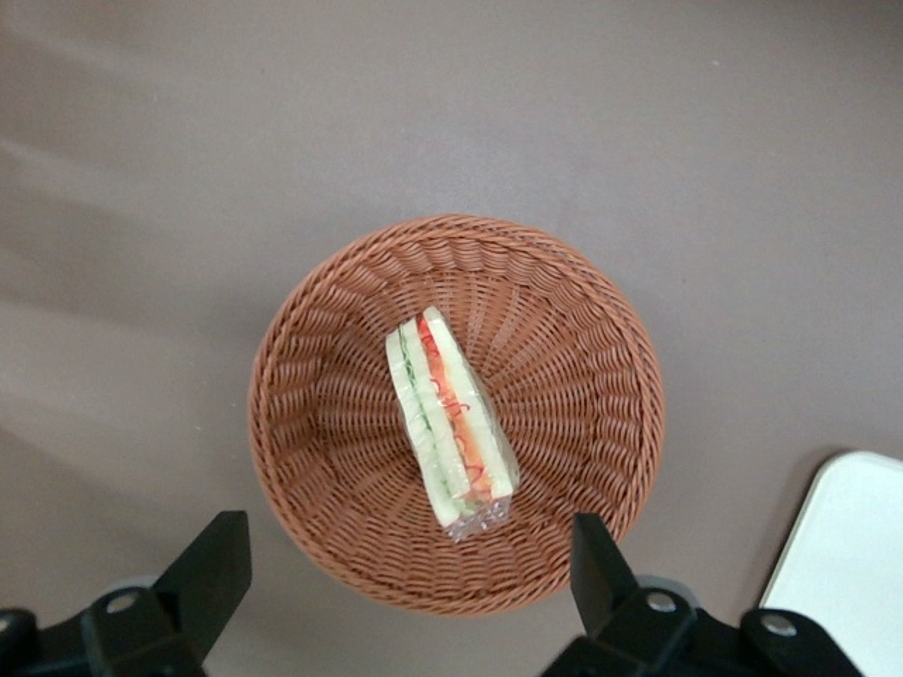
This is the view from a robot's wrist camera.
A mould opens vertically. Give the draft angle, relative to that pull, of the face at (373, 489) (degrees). 85
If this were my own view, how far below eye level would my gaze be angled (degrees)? 82
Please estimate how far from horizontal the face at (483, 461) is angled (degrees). 38
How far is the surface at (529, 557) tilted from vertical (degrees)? 34
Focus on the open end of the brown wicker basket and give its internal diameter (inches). 10.7
